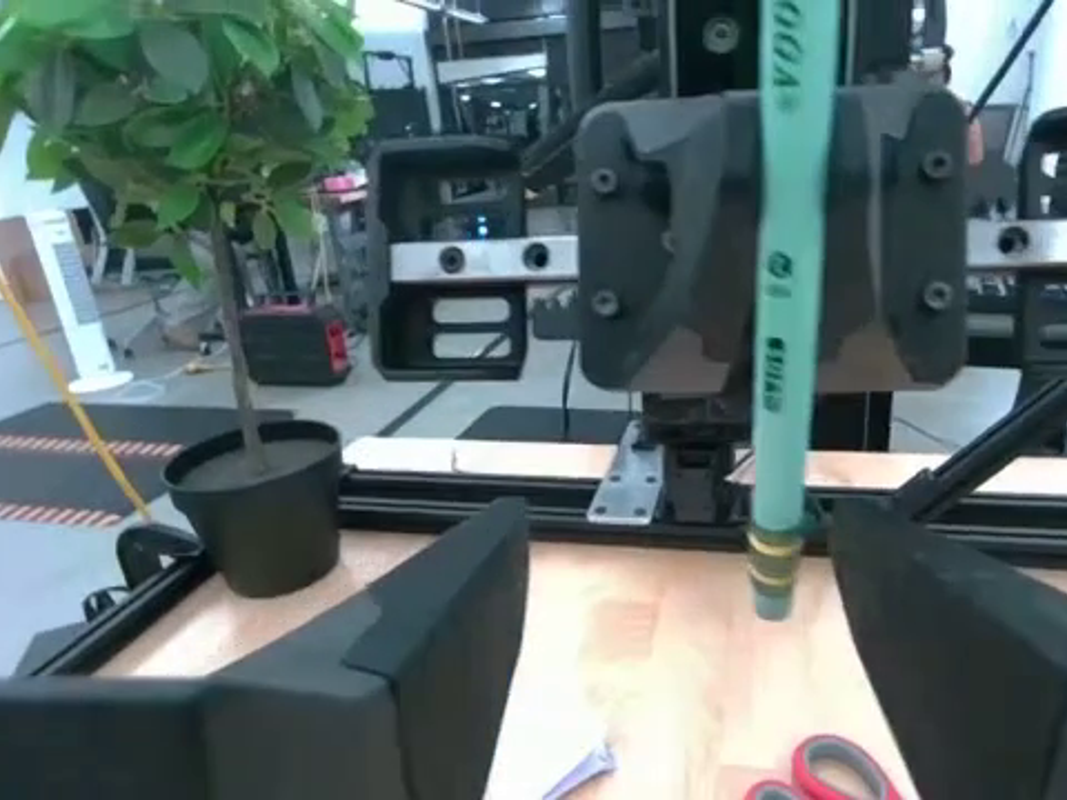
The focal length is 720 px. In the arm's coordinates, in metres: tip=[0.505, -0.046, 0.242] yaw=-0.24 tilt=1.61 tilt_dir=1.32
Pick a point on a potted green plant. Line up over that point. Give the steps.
Potted green plant: at (187, 138)
Where the gripper would land: (685, 531)
Offset right in the picture ≈ -0.230 m
Offset up in the picture ≈ 0.297 m
Picture right, in the arm's axes = (cos(yaw), sin(yaw)) = (cos(-0.24), sin(-0.24)) = (0.971, -0.238)
Picture up, in the arm's axes = (-sin(yaw), cos(yaw)) = (0.238, 0.971)
Move = offset right × picture right + offset up × picture up = -0.230 × (0.971, -0.238) + 0.297 × (0.238, 0.971) = (-0.153, 0.343) m
Target = tip + move = (0.505, -0.046) + (-0.153, 0.343) = (0.352, 0.297) m
Distance to move = √((-0.153)² + 0.343²) = 0.376 m
Lined up before moving (within 0.02 m)? 0.376 ≥ 0.02, so no
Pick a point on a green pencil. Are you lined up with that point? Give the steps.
Green pencil: at (783, 290)
Where the gripper would land: (685, 531)
Offset right in the picture ≈ 0.011 m
Offset up in the picture ≈ -0.016 m (measured parallel to the ground, though from here the point appears above the landing spot)
Picture right, in the arm's axes = (cos(yaw), sin(yaw)) = (cos(-0.24), sin(-0.24)) = (0.971, -0.238)
Picture up, in the arm's axes = (-sin(yaw), cos(yaw)) = (0.238, 0.971)
Move = offset right × picture right + offset up × picture up = 0.011 × (0.971, -0.238) + (-0.016) × (0.238, 0.971) = (0.007, -0.018) m
Target = tip + move = (0.505, -0.046) + (0.007, -0.018) = (0.512, -0.064) m
Distance to move = √(0.007² + (-0.018)²) = 0.019 m
Lined up (within 0.02 m)? 0.019 < 0.02, so yes
